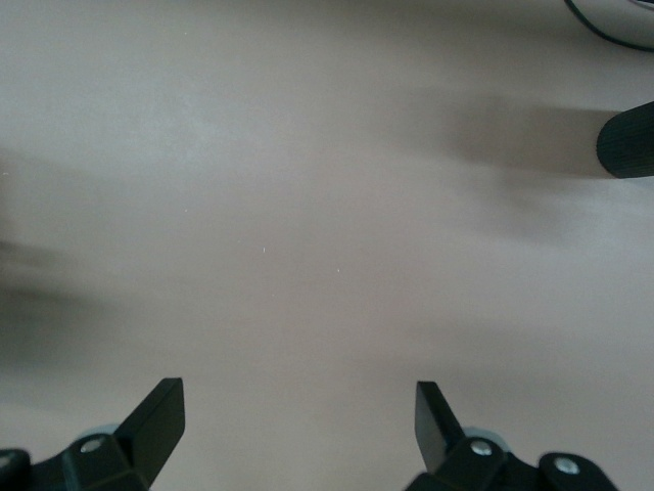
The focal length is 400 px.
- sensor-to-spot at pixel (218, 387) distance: 0.620 metres
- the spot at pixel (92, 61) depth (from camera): 0.577 metres
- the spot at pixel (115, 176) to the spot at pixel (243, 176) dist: 0.194 metres
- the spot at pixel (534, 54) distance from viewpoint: 0.564 metres
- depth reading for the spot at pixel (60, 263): 0.606 metres
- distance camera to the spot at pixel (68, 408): 0.629 metres
